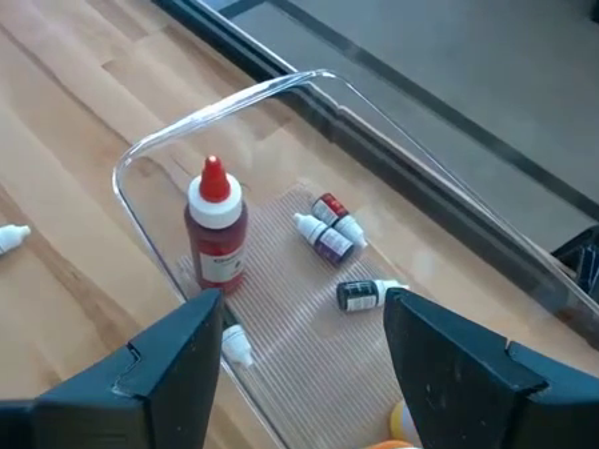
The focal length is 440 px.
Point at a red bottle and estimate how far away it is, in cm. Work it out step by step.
Pixel: (216, 211)
Edges: (186, 221), (246, 226)
Span in pixels = √((246 − 186)² + (226 − 221)²) = 60 px
True span ≈ 3.2 cm
Depth = focal length × true span / span in pixels = 440 × 3.2 / 60 = 23.5 cm
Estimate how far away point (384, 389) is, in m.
0.275
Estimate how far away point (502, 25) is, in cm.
190.1
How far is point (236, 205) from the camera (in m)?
0.224
